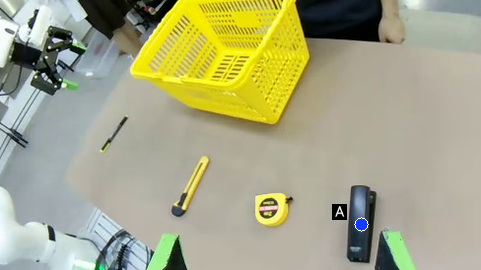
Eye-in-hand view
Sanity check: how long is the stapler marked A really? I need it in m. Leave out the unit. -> 0.118
